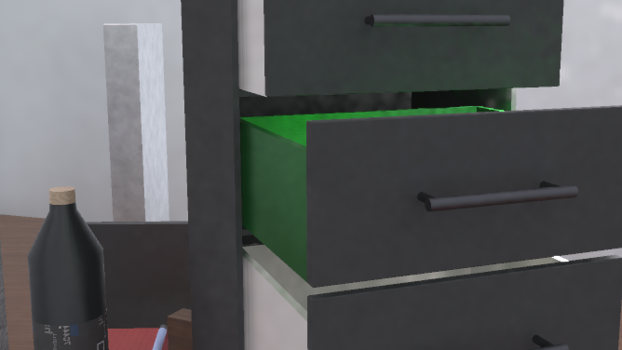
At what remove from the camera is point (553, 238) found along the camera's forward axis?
0.72 meters

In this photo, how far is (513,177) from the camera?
691 millimetres

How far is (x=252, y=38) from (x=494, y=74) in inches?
9.66

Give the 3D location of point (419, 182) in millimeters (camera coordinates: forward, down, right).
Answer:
(660, 7, 90)

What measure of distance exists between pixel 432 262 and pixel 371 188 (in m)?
0.09

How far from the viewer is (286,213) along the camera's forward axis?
70.0 centimetres

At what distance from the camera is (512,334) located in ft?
2.37

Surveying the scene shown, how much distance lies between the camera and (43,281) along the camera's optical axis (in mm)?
941

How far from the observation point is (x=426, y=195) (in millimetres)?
649

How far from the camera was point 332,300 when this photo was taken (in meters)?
0.65

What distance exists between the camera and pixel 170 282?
150.8 cm

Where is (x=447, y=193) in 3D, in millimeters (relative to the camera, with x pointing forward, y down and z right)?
(671, 15, 116)

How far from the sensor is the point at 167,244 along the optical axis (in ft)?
4.90

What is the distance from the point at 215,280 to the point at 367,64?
33.9 cm

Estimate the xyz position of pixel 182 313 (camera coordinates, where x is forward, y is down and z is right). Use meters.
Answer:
(1.256, 0.217, -0.201)
